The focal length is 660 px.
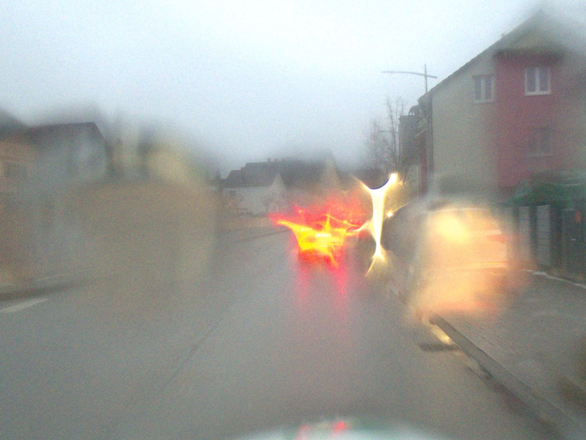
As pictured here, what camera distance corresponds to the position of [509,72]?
102 feet

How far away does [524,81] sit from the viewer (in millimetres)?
30962

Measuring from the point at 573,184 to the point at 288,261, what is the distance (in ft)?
30.7

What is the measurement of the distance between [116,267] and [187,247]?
9529 millimetres

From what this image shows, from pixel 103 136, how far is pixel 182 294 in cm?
5920

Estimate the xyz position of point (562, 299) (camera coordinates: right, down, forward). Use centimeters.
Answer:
(468, 131, 1142)

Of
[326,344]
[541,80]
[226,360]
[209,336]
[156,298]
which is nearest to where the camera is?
[226,360]

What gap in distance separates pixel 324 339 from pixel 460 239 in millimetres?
5623

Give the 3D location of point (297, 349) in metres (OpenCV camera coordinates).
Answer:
(0.06, 1.44, 7.72)

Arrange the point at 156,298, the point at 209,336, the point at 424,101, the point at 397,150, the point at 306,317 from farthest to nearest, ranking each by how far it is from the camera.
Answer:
the point at 424,101, the point at 397,150, the point at 156,298, the point at 306,317, the point at 209,336

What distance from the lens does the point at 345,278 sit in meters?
22.6

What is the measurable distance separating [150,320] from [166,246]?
14301 millimetres

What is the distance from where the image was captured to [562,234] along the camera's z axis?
1483cm

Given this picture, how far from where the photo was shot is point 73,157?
6427 cm

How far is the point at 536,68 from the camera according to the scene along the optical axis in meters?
30.8

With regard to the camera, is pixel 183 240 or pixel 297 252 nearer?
pixel 297 252

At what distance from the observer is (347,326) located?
949 centimetres

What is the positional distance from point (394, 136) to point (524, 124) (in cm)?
920

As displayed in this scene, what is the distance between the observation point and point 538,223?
1626 cm

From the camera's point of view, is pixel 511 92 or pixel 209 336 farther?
pixel 511 92

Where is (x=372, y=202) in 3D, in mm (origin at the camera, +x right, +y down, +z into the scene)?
(4673, -1005, 38784)

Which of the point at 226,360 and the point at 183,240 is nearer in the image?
the point at 226,360

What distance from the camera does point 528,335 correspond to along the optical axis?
27.3 ft
